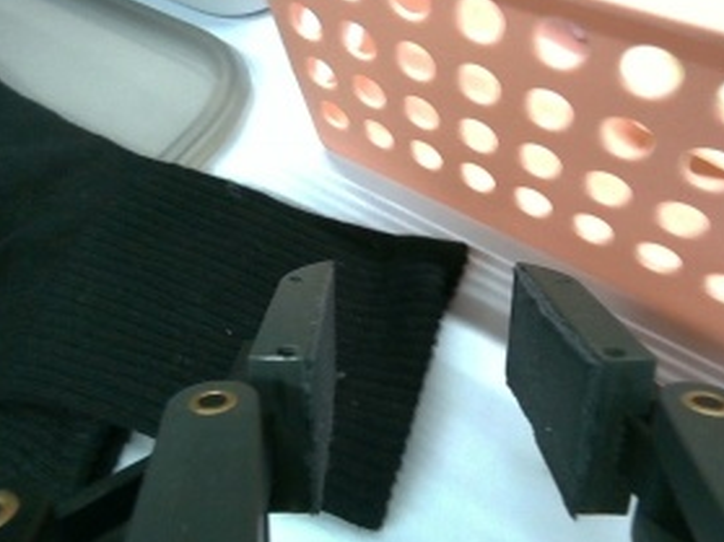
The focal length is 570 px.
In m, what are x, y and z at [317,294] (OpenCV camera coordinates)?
(-0.007, 0.004, 0.089)

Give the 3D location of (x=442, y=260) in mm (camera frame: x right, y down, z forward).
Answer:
(21, -3, 149)

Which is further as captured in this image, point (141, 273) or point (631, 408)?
point (141, 273)

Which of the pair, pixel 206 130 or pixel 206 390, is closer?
pixel 206 390

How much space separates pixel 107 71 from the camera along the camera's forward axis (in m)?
0.211

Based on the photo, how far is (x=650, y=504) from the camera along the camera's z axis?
2.67 inches

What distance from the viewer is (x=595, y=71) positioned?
91 millimetres

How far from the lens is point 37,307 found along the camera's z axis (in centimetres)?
15.2

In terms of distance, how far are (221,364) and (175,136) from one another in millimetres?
94

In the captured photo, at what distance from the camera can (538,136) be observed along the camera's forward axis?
113 mm

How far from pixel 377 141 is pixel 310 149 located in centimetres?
3.5

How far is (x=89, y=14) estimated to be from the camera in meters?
0.230

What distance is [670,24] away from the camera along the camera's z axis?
76mm

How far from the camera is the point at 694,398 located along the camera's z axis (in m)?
0.067

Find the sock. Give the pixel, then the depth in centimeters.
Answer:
(86, 273), 15.5 centimeters

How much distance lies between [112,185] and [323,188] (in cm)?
6.3

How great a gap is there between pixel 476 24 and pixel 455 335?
0.243 feet
